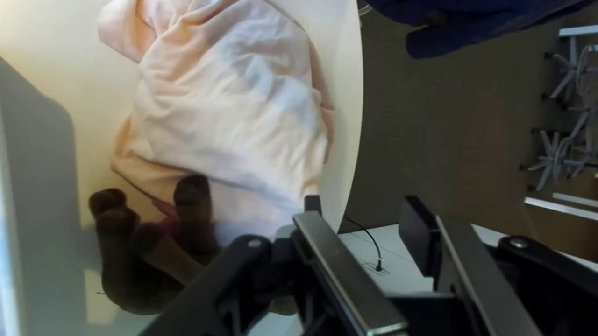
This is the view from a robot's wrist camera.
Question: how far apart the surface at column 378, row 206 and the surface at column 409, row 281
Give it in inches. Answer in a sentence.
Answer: In the real scene, the surface at column 378, row 206 and the surface at column 409, row 281 are separated by 31.5 inches, point to point.

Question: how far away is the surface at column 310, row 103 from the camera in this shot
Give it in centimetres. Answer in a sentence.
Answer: The depth of the surface at column 310, row 103 is 31.5 centimetres.

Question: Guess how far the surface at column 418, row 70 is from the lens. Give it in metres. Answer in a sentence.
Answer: The range from the camera to the surface at column 418, row 70 is 2.328 metres.

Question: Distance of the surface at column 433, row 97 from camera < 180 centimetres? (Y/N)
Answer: N

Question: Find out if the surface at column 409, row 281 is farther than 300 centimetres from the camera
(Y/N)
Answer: N

